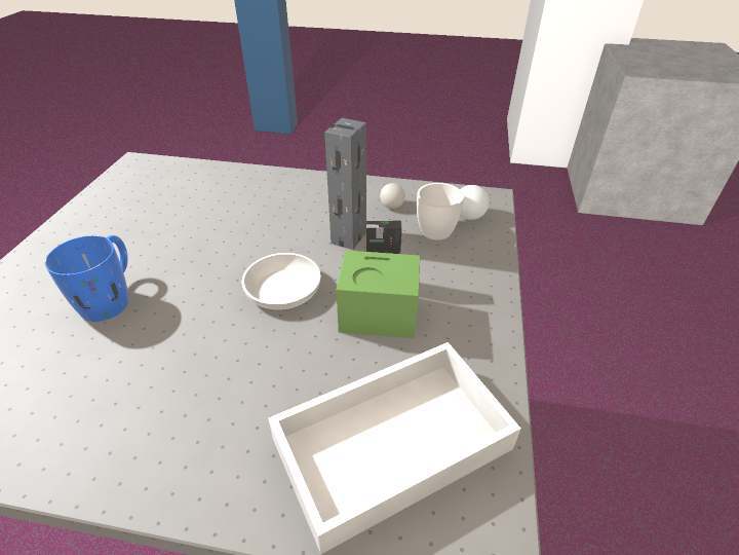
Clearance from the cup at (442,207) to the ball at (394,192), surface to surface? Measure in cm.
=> 4.5
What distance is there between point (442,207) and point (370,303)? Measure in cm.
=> 21.9
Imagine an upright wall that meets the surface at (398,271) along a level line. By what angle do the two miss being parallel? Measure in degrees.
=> 90
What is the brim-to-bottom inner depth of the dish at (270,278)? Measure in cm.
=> 2.0
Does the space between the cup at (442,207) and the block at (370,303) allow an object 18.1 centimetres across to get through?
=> No.
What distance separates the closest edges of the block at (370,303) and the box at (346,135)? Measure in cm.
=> 9.4
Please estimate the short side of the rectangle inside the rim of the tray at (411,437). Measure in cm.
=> 10.9
